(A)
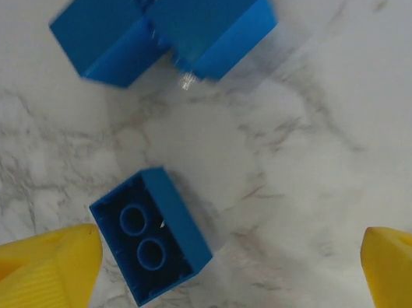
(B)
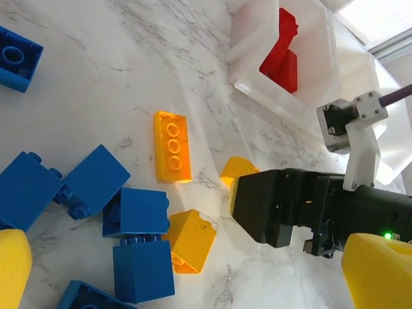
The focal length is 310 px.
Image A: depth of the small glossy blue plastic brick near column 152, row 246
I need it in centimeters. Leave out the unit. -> 13.2
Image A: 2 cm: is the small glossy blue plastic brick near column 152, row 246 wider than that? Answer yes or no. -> Yes.
